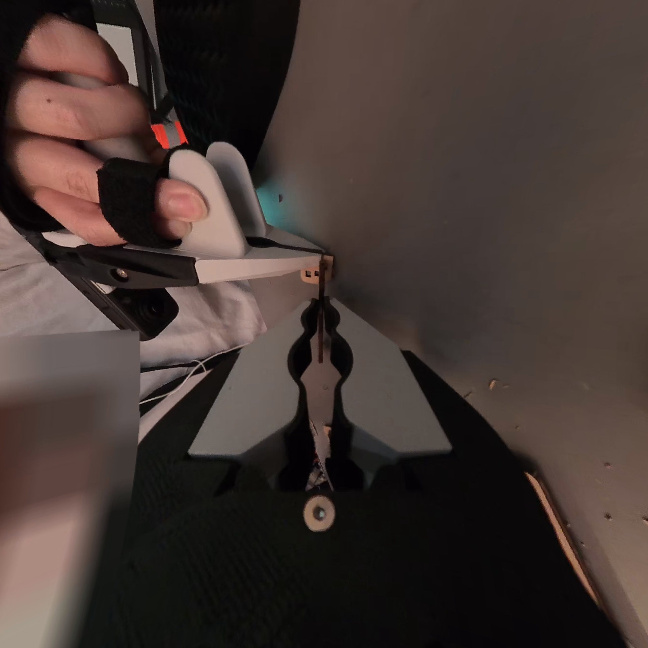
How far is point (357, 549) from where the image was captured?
0.150ft

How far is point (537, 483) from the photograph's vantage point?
3.58 inches

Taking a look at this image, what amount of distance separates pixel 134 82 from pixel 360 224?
2.067 m

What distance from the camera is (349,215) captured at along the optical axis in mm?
127

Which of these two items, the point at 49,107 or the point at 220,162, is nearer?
the point at 49,107

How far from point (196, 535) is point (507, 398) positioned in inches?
3.88

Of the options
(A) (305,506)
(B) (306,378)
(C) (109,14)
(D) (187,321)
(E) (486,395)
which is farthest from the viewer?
(C) (109,14)

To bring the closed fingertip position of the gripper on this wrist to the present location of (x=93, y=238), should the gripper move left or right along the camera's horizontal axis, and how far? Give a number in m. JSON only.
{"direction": "left", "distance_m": 0.110}

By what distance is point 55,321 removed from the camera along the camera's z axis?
1.067ft

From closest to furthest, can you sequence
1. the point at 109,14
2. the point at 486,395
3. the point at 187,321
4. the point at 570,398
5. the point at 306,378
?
the point at 570,398 → the point at 486,395 → the point at 306,378 → the point at 187,321 → the point at 109,14

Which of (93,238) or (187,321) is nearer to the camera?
(93,238)

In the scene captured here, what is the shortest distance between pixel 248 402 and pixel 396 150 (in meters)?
0.098

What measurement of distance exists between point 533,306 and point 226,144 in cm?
15.1

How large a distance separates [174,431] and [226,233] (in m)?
0.098

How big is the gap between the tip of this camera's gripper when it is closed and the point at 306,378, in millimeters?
117

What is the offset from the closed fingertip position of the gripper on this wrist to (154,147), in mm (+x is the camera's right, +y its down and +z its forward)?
(-94, -86, 0)

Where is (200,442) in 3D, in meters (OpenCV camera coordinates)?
(-0.030, 0.029, 0.067)

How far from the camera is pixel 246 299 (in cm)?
38.1

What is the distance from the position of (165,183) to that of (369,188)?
8.8 cm

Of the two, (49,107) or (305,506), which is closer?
(305,506)

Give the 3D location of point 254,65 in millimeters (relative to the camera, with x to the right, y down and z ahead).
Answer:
(-32, -119, 125)

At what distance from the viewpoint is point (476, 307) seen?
0.092 m

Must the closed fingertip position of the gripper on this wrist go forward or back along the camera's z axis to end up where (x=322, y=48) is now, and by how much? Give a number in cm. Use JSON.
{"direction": "back", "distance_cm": 4.7}

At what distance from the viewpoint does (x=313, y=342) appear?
0.684ft

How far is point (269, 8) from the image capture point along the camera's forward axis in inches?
4.24

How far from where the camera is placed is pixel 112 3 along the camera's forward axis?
1000mm

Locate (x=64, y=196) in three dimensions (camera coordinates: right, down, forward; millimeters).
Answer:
(-122, -60, 128)
